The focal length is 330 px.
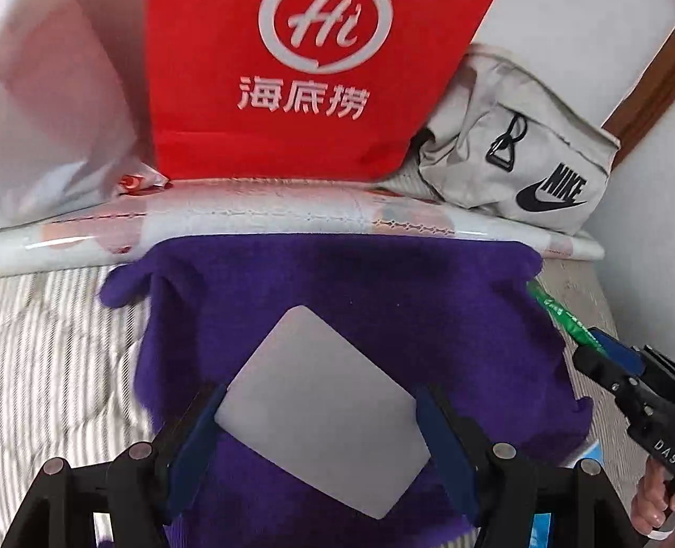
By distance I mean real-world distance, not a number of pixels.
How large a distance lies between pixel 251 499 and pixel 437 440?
0.412 feet

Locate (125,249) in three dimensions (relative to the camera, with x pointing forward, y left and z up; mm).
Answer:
(181, 139, 19)

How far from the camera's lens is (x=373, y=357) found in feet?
0.732

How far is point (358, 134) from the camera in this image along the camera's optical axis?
0.256m

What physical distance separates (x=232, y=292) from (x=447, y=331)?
17.1cm

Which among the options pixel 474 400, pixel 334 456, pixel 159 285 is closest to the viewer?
pixel 334 456

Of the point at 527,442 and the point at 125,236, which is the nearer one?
the point at 125,236

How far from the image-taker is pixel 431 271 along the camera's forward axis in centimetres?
26.6

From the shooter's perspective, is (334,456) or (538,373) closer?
(334,456)

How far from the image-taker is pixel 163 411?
5.44 inches

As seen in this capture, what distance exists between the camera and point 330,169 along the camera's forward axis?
0.283 metres

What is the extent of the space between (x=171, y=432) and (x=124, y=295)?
13.0 cm

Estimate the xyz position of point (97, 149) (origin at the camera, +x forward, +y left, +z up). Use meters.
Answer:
(0.174, 0.169, 0.094)

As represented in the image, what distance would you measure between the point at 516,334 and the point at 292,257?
0.214 meters

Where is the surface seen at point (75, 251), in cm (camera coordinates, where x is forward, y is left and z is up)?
(16.6, 17.5, 2.0)

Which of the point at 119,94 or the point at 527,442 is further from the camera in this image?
the point at 527,442

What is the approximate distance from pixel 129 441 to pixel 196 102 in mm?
232

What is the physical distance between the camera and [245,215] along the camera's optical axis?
210mm

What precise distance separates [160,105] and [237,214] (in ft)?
0.349

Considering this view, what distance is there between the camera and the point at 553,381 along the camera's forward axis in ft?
0.790

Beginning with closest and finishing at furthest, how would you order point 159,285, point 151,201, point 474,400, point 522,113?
point 159,285 → point 151,201 → point 474,400 → point 522,113

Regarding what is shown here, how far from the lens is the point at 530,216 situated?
0.333 metres

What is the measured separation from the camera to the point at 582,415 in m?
0.219
